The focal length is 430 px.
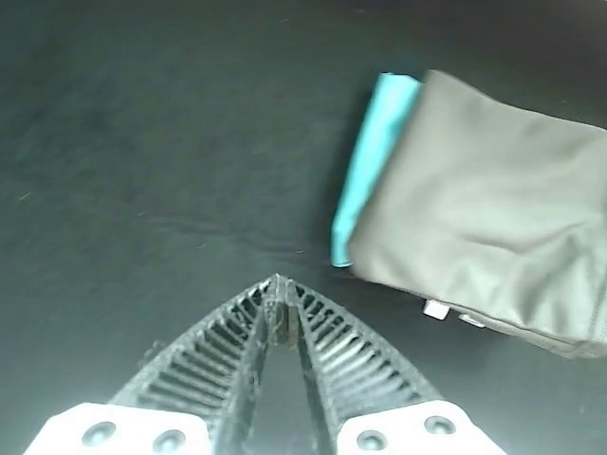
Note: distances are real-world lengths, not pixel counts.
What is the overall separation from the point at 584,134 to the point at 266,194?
21.3 centimetres

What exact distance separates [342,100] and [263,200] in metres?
0.097

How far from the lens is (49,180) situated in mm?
270

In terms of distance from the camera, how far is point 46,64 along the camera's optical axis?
0.280 m

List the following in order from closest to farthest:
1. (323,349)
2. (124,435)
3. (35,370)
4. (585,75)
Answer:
(124,435) < (323,349) < (35,370) < (585,75)

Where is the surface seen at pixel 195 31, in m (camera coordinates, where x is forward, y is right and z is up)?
(0.304, -0.072, 0.133)

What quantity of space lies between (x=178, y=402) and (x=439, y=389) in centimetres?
26.6

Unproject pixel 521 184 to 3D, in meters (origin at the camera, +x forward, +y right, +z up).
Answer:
(0.270, 0.138, 0.023)

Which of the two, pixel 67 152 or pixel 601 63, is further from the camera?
pixel 601 63

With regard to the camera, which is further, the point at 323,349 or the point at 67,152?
the point at 67,152

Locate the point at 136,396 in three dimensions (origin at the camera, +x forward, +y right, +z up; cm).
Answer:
(8.2, -3.1, -3.3)

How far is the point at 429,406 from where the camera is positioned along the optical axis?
7.9 cm

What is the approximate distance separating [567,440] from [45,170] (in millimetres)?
409

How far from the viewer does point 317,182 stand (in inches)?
12.02

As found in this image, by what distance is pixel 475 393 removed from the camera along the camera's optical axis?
30.8cm

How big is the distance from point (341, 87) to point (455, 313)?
185 millimetres

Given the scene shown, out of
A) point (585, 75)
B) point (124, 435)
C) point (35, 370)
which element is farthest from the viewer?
point (585, 75)

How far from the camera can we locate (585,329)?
0.248 meters

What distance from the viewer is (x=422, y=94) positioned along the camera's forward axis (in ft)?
0.926

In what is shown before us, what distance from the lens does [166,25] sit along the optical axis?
30.0cm

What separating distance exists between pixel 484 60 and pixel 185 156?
250 mm

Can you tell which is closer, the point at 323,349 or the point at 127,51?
the point at 323,349

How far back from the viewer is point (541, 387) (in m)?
0.319
